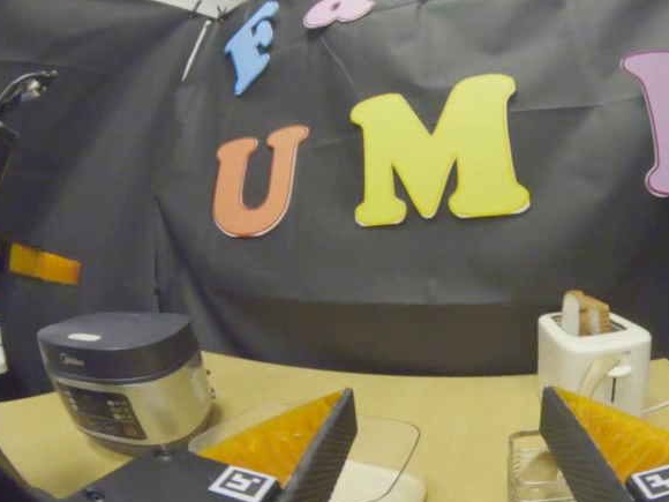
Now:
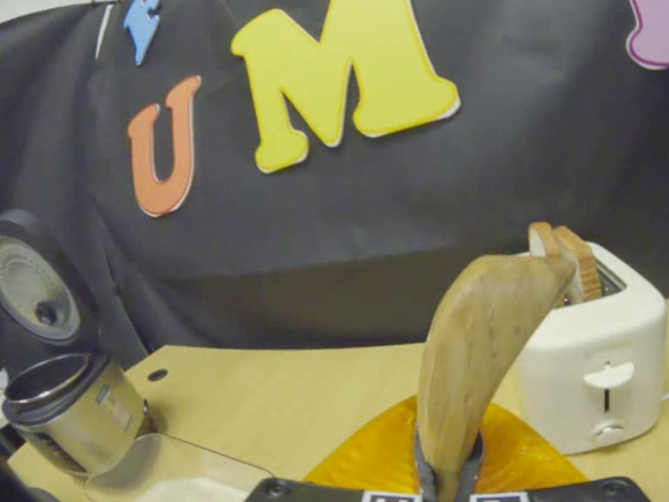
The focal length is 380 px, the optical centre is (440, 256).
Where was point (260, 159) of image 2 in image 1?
[359, 214]
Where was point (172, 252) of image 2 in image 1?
[241, 271]
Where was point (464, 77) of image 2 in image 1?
[535, 187]
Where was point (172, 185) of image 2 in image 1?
[260, 214]
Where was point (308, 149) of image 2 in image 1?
[405, 215]
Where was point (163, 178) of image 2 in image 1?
[250, 205]
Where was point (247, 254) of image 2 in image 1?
[325, 286]
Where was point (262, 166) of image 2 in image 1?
[360, 220]
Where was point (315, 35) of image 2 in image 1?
[429, 128]
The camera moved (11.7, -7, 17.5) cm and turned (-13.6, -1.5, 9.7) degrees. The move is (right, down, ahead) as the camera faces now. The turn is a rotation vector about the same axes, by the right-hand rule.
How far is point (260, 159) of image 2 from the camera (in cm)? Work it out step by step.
In image 1: (359, 214)
Lens distortion: too large to triangulate
Depth: about 54.6 cm
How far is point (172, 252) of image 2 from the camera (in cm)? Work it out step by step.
In image 1: (241, 271)
Lens distortion: too large to triangulate
Depth: about 68.0 cm
